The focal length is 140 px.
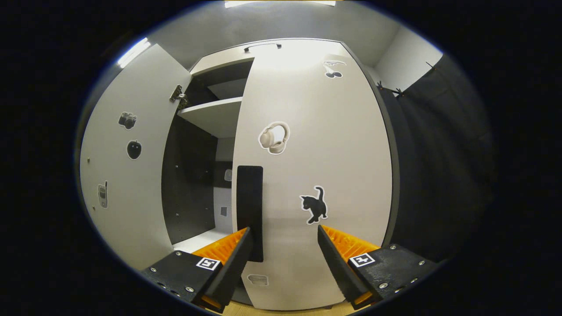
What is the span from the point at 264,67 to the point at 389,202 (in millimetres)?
390

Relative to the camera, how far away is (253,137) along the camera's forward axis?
20.8 centimetres

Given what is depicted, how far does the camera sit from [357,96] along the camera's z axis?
0.207 m

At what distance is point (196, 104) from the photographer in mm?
380

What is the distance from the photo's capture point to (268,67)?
24.6cm

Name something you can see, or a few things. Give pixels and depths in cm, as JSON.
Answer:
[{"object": "handle", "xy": [250, 206], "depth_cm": 15.4}]

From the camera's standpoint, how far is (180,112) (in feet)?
1.026

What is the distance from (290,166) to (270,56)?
0.321m

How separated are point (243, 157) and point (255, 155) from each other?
0.020 m

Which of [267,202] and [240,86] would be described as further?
[240,86]

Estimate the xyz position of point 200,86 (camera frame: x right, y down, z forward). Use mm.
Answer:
(-292, -305, 373)

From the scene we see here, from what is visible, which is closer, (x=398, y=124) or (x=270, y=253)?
(x=270, y=253)

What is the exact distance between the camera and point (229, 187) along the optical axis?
0.572m

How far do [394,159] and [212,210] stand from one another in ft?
2.245

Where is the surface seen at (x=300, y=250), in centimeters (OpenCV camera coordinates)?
(2.8, 14.8, 16.6)

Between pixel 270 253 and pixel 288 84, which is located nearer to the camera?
pixel 270 253

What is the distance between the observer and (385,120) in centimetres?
19.3

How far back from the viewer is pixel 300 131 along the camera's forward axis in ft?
0.665
